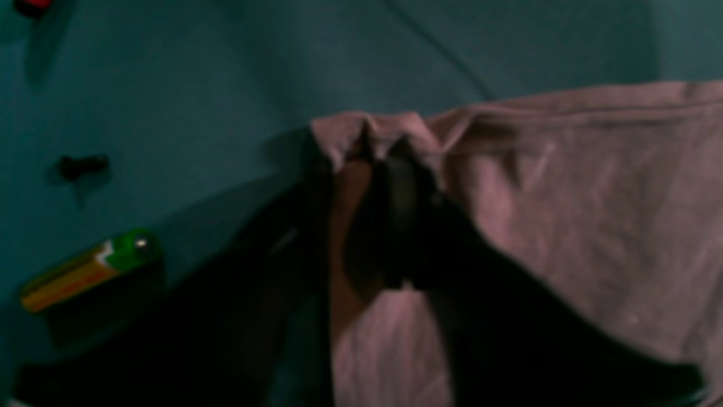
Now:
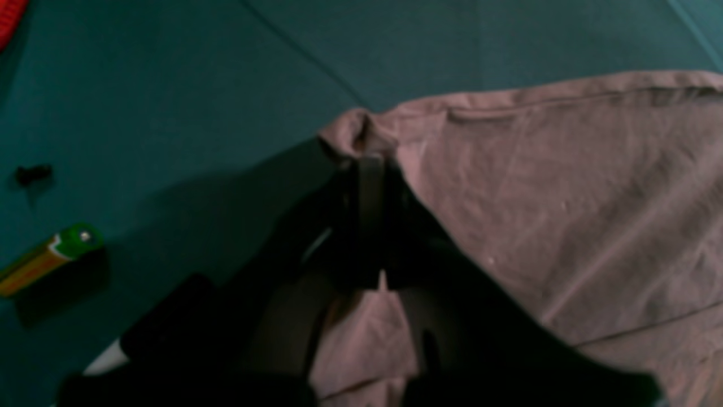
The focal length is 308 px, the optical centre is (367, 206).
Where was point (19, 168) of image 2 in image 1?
[64, 158]
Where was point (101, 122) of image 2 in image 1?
[158, 107]
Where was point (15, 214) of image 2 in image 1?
[61, 213]
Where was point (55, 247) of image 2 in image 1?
[104, 258]
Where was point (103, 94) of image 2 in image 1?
[161, 72]
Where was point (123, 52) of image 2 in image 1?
[186, 19]
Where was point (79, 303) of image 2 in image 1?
[128, 320]
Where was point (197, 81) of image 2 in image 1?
[272, 56]
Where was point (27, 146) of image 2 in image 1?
[76, 134]
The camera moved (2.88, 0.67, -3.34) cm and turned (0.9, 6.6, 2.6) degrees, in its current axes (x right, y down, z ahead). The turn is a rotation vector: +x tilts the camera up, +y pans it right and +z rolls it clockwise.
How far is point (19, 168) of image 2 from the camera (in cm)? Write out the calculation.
Match in image 1: (64, 158)
Lens distortion: too large to triangulate
Depth ≈ 13.4 cm
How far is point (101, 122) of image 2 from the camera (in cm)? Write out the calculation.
Match in image 1: (158, 107)
Lens distortion: small
Corrected for the turn = (158, 107) rotated by (-0.9, -6.6, -2.6) degrees = (98, 115)
Shift in y = 115 - 122 = -7 px, too small to triangulate
Depth ≈ 13.8 cm
